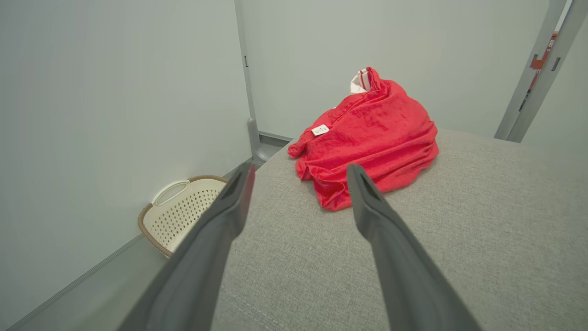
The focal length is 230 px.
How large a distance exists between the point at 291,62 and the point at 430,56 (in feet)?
1.578

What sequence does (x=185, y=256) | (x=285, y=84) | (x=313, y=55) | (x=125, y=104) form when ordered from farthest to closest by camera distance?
1. (x=285, y=84)
2. (x=313, y=55)
3. (x=125, y=104)
4. (x=185, y=256)

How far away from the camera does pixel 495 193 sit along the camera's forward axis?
0.942ft

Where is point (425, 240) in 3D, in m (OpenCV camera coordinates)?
(0.144, 0.088, 0.241)

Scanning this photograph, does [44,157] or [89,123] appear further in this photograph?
[89,123]

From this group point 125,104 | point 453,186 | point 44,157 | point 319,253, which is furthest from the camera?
point 125,104

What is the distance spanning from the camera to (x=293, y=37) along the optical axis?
83.2cm

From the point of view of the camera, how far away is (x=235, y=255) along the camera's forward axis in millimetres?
253

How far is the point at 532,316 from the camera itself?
0.577 ft

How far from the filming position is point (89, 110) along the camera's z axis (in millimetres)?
438

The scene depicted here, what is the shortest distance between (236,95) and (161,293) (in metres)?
0.777

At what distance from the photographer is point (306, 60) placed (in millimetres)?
853

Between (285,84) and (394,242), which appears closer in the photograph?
(394,242)

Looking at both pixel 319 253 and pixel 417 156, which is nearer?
pixel 319 253

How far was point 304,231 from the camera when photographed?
26.5cm

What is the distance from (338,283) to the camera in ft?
0.714

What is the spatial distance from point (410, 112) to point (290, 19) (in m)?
0.659

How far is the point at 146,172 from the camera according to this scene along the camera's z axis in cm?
57.6

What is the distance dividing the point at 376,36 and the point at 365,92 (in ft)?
1.446

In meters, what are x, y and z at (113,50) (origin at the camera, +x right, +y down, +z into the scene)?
(-0.368, -0.222, 0.443)

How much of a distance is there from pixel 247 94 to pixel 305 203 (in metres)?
0.626

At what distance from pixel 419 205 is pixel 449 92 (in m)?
0.587

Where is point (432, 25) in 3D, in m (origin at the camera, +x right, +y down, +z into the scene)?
(0.403, -0.388, 0.632)
